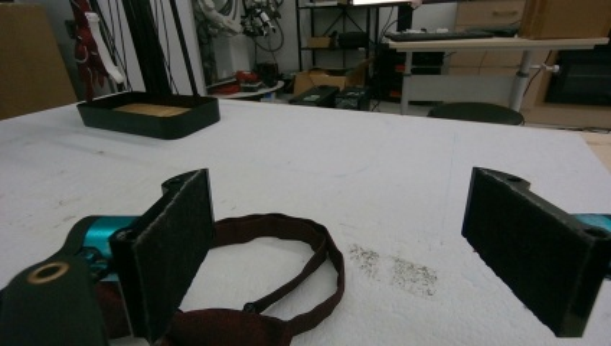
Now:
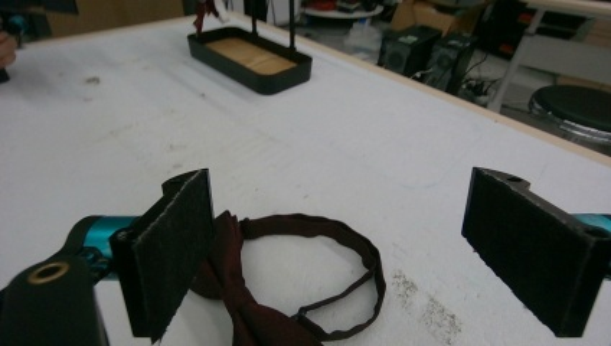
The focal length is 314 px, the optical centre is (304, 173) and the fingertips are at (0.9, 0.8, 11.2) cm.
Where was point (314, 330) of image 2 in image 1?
[270, 322]
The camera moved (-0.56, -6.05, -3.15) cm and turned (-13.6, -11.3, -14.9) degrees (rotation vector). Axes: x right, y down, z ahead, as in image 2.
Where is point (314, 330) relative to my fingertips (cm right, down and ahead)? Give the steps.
In image 1: (270, 322)
Lens distortion: small
With the camera's turn undone = (270, 322) rotated by (13.6, 11.3, 14.9) degrees = (307, 233)
Parallax in y = 233 − 330 = -97 px
Pixels from centre = 233 − 173 = 60 px
Depth = (focal length × move down − pixels from centre × move ahead) / parallax = (314 × (-6.05) − 60 × (-3.15)) / (-97) = (-1899.7 − (-189)) / (-97) = -1710.7 / (-97) = 17.6 cm
Right of the camera = (x − centre x) × depth / focal length = (314 − 304) × 17.6 / 314 = 0.6 cm
Down from the camera = (y − centre y) × depth / focal length = (330 − 173) × 17.6 / 314 = 8.8 cm
Offset = (right, down, depth) − fingertips = (0.6, 8.8, 17.6) − (0.9, 0.8, 11.2) = (-0.3, 8.0, 6.4) cm
Between the fingers? no
